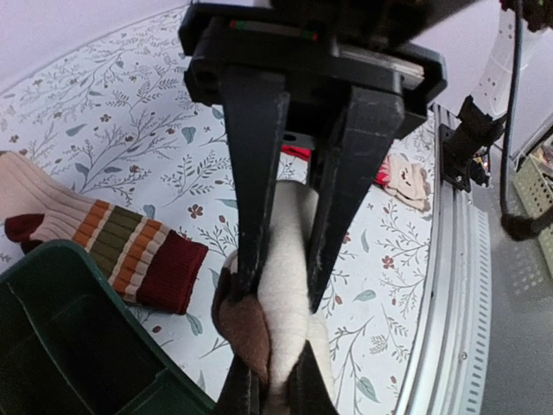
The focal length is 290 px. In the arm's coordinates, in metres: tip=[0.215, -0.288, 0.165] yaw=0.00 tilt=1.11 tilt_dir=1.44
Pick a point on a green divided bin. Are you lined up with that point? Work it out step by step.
Green divided bin: pixel (78, 354)
Spot straight below the gripper: (274, 352)
Offset right in the image ≈ -0.130 m
Offset up in the image ≈ -0.003 m
Image right, in the arm's axes = (cos(yaw), sin(yaw)) = (cos(0.00), sin(0.00)) = (1.000, 0.000)
Image up, in the arm's axes = (-sin(yaw), cos(yaw)) = (0.000, 1.000)
Move = offset right * image right + offset up * image up = -0.130 * (1.000, 0.000) + (-0.003) * (0.000, 1.000) = (-0.130, -0.003) m
Goal = tip + move = (0.215, -0.288) + (-0.130, -0.003) = (0.085, -0.291) m
Length of the move = sqrt((-0.130)^2 + (-0.003)^2) = 0.130 m
Lined up (within 0.02 m)? 0.130 >= 0.02, so no
